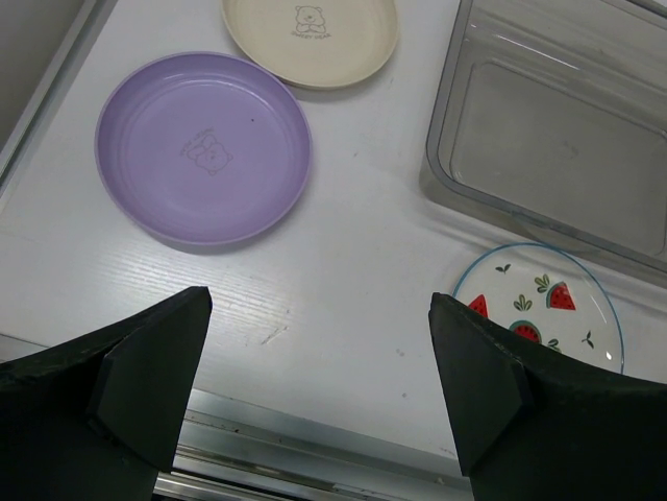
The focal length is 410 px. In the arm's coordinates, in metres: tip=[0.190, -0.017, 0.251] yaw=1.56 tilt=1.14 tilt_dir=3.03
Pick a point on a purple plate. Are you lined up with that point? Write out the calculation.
Purple plate: at (202, 141)
Where the gripper would land, going straight down: (272, 334)
Error right in the image ≈ -0.077 m
Error up in the image ≈ 0.187 m
Image right, in the arm's axes = (cos(yaw), sin(yaw)) = (cos(1.56), sin(1.56)) = (0.011, 1.000)
Image up, in the arm's axes = (-sin(yaw), cos(yaw)) = (-1.000, 0.011)
Move = error right × image right + error up × image up = -0.077 × (0.011, 1.000) + 0.187 × (-1.000, 0.011) = (-0.188, -0.075) m
Target = tip + move = (0.190, -0.017) + (-0.188, -0.075) = (0.002, -0.092) m
Length of the move = √((-0.188)² + (-0.075)²) = 0.202 m
Lined up (within 0.02 m)? 0.202 ≥ 0.02, so no
